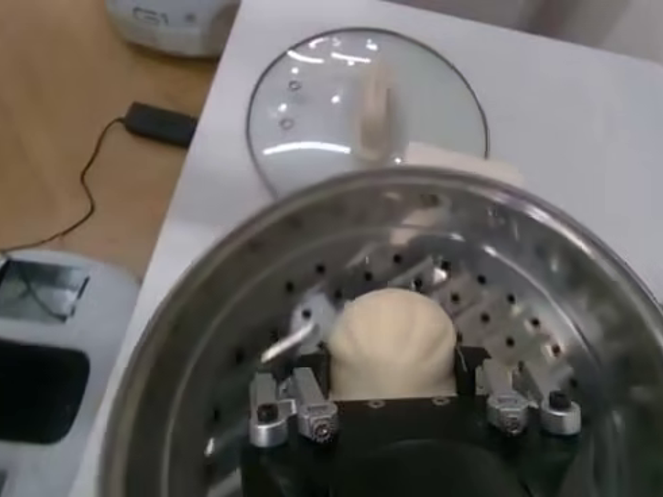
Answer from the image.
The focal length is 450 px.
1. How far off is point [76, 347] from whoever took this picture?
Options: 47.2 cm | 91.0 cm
91.0 cm
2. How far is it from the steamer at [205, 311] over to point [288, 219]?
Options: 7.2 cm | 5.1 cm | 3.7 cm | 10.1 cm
7.2 cm
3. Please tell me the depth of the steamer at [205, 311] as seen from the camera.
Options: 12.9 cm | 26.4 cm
26.4 cm
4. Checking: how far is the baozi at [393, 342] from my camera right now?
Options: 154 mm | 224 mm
224 mm
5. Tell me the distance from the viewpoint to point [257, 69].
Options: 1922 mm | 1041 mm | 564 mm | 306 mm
564 mm
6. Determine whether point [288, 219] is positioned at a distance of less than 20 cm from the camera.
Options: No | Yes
No
